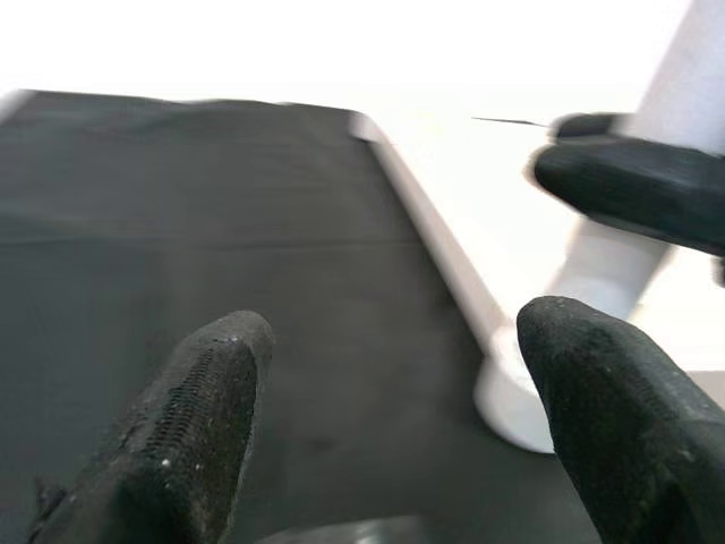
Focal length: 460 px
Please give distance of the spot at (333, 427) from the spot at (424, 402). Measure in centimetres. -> Approx. 5.1 centimetres.
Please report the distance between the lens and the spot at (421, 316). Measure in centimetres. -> Approx. 29.8 centimetres.
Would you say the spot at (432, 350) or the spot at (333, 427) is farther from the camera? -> The spot at (432, 350).
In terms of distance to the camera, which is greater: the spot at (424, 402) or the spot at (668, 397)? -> The spot at (424, 402).
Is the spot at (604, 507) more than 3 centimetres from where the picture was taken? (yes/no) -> Yes.
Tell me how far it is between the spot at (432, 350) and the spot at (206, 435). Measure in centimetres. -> Approx. 22.2 centimetres.
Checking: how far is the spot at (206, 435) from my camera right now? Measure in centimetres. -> Approx. 6.5 centimetres.
